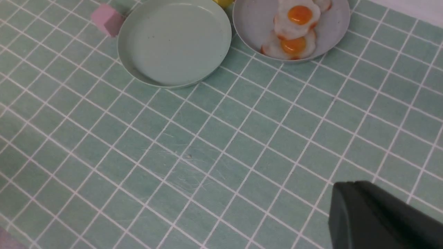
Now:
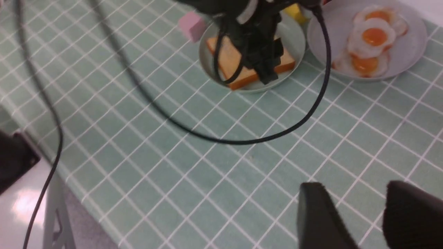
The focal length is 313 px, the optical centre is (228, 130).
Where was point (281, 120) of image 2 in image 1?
[216, 113]
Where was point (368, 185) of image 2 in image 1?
[306, 169]
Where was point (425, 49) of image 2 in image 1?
[349, 23]
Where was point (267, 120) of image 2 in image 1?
[202, 114]
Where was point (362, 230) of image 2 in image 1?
[305, 214]
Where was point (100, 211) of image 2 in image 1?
[29, 239]
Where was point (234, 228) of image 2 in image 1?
[179, 234]
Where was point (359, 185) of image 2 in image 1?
[298, 170]
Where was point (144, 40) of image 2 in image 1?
[55, 41]
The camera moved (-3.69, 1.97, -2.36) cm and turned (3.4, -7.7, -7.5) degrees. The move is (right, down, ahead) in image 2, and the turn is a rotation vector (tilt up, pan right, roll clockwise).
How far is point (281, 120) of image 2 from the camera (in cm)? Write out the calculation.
Match in image 1: (216, 113)
Lens distortion: small
Corrected for the turn = (216, 113) rotated by (-3.4, 7.7, 7.5) degrees = (259, 133)
Disparity in x = 259 - 281 = -22 px
Pixels from centre = 259 - 228 = 31 px
Depth = (focal length * move right - pixels from centre * move ahead) / disparity = (313 * (-3.69) - 31 * (-2.36)) / (-22) = (-1154.97 - (-73.16)) / (-22) = -1081.81 / (-22) = 49.2 cm
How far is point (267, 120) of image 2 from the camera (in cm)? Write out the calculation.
Match in image 1: (202, 114)
Lens distortion: small
Corrected for the turn = (202, 114) rotated by (-3.4, 7.7, 7.5) degrees = (245, 132)
Disparity in x = 245 - 267 = -22 px
Pixels from centre = 245 - 228 = 17 px
Depth = (focal length * move right - pixels from centre * move ahead) / disparity = (313 * (-3.69) - 17 * (-2.36)) / (-22) = (-1154.97 - (-40.12)) / (-22) = -1114.85 / (-22) = 50.7 cm
